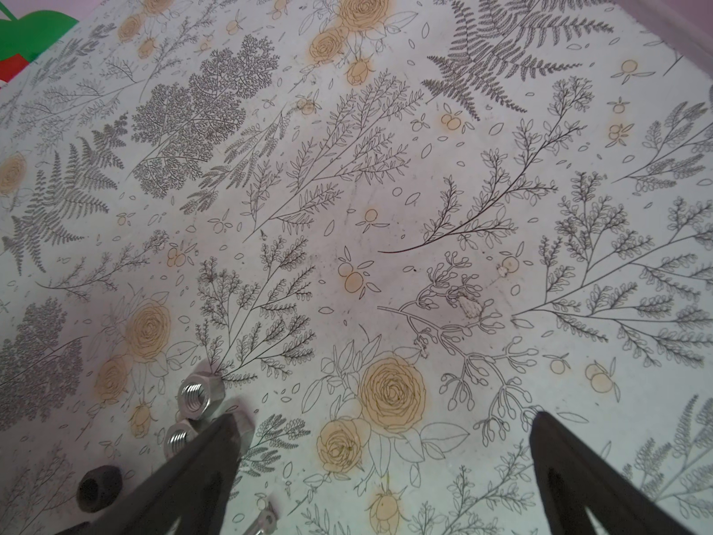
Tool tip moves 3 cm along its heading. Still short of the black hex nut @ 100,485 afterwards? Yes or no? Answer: Yes.
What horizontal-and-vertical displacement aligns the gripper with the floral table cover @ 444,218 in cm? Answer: Right: 3.6 cm, up: 2.7 cm.
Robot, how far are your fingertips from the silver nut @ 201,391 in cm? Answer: 15.7 cm.
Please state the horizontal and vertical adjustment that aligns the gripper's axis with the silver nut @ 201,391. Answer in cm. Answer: Left: 12.0 cm, down: 6.8 cm.
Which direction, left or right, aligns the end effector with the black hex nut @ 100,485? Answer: Left.
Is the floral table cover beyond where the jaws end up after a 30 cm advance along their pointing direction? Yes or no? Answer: No.
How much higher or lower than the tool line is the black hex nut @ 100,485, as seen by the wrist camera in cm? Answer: Down: 11.6 cm.
